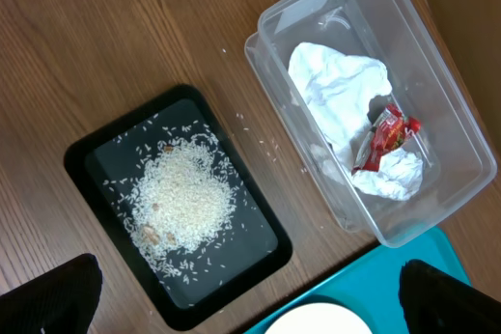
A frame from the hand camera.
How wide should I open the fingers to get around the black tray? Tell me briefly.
20.1 cm, roughly.
